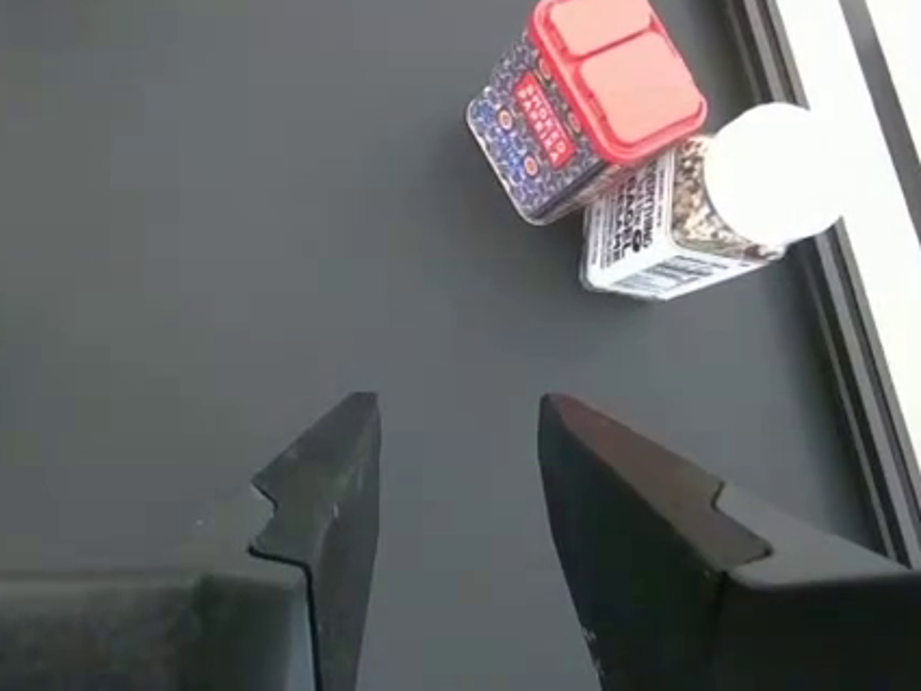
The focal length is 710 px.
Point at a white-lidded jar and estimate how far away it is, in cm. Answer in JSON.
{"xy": [746, 191], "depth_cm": 22.3}
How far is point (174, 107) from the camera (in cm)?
29.4
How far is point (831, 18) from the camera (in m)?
1.524
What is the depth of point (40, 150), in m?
0.279
